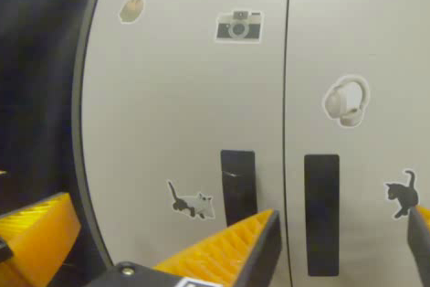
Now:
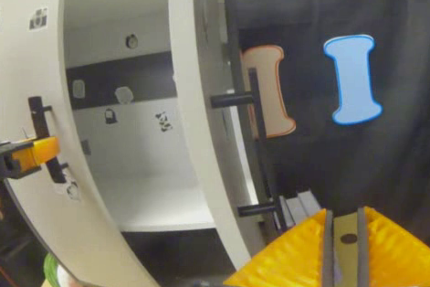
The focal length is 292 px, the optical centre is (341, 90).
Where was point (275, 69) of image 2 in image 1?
out of view
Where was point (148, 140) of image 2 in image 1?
hidden
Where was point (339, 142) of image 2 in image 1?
out of view
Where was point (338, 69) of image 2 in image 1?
out of view
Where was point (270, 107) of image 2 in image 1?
out of view
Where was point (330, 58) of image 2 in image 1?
out of view
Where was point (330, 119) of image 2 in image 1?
out of view
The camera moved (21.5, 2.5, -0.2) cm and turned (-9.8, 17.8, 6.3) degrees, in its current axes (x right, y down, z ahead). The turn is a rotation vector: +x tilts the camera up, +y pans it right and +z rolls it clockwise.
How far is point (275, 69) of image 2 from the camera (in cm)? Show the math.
Match in image 1: out of view, so can't triangulate
Depth ≈ 82.8 cm
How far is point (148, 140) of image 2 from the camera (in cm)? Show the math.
Match in image 1: hidden, so can't triangulate
Depth ≈ 61.9 cm
